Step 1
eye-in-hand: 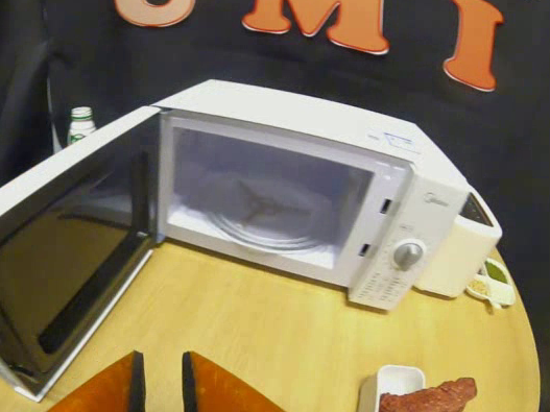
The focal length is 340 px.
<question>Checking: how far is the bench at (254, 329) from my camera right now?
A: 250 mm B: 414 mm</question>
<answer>B</answer>
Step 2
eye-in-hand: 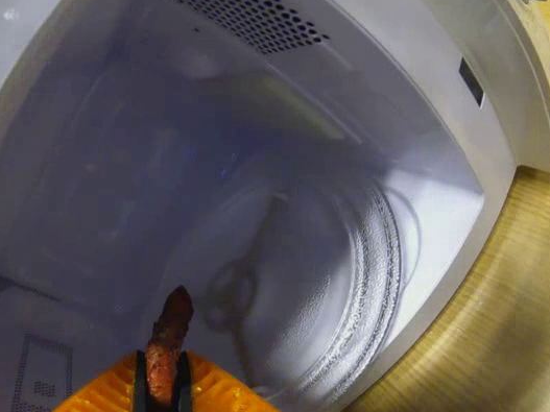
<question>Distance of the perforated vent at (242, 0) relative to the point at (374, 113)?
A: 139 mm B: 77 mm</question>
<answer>B</answer>
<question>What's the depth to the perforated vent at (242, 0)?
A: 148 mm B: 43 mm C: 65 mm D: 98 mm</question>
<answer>D</answer>
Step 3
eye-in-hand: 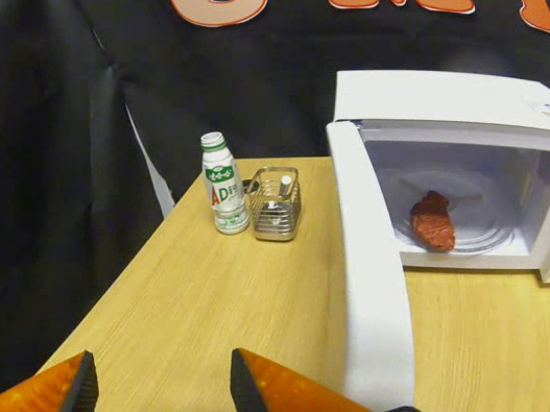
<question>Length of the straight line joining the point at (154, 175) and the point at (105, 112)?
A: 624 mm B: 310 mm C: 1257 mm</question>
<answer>B</answer>
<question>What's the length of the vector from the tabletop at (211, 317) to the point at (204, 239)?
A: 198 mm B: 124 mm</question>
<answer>A</answer>
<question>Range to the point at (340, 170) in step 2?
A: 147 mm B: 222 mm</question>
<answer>B</answer>
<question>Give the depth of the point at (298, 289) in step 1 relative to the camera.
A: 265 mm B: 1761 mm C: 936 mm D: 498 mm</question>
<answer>D</answer>
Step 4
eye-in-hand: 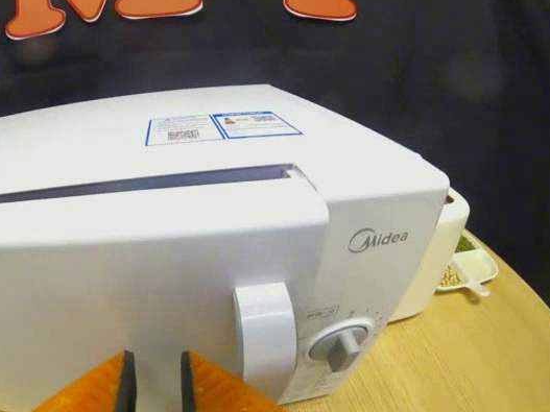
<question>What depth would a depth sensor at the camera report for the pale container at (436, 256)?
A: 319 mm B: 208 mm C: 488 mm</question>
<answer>A</answer>
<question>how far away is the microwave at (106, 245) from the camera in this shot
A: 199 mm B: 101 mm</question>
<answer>B</answer>
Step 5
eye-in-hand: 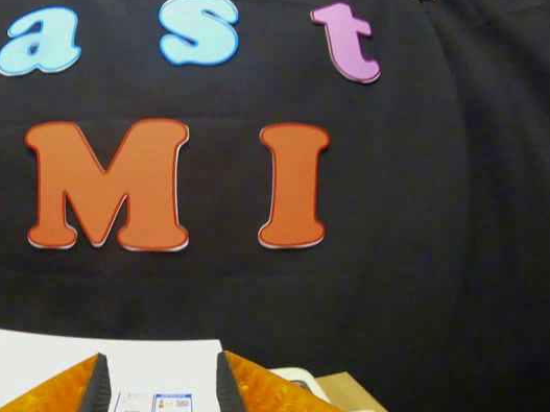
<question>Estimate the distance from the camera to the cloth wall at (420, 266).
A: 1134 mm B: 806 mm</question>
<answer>B</answer>
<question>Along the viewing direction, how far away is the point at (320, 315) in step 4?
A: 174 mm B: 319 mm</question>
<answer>A</answer>
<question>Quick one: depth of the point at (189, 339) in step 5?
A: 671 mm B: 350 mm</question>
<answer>A</answer>
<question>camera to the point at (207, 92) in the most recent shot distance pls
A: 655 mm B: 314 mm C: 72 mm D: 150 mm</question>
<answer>A</answer>
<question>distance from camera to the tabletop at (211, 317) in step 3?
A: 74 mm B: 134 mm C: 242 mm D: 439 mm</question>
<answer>D</answer>
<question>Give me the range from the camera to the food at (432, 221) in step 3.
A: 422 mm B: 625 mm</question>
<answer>A</answer>
